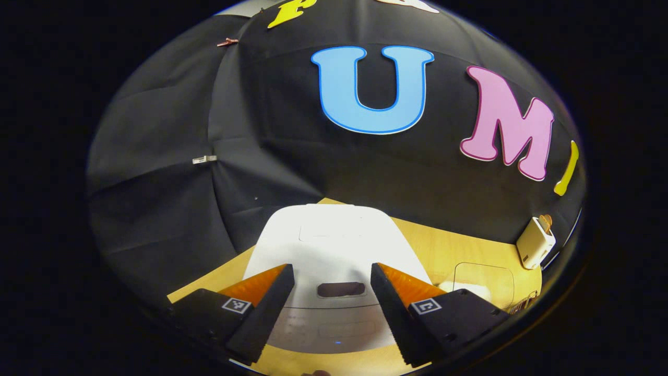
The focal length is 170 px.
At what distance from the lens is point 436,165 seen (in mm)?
392

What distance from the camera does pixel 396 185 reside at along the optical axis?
495 millimetres

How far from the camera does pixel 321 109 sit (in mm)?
433

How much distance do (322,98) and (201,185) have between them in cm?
58.9

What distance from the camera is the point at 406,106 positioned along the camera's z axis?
0.333 m

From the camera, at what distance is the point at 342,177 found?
57.2 cm

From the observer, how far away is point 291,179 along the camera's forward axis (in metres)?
0.673

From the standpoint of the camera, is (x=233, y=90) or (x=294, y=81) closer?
(x=294, y=81)

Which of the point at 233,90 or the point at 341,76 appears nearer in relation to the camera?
the point at 341,76

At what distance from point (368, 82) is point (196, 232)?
864 millimetres

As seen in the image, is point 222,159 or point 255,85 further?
point 222,159

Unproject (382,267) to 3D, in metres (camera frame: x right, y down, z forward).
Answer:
(0.044, 0.076, 0.135)

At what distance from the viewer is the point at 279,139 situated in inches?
22.32

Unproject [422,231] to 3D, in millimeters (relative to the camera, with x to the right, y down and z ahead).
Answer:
(315, 151, 526)

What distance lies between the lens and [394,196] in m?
0.526

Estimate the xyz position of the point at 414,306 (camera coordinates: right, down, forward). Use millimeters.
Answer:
(43, 68, 62)

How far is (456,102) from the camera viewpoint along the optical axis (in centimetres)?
26.3

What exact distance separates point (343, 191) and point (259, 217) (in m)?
0.414

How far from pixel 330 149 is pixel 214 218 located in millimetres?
590

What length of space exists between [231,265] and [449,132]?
671 mm

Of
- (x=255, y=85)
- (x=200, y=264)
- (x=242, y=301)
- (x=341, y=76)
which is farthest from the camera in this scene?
(x=200, y=264)

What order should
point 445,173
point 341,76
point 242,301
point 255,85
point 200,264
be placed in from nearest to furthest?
1. point 242,301
2. point 341,76
3. point 445,173
4. point 255,85
5. point 200,264

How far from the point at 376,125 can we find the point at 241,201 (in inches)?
24.99
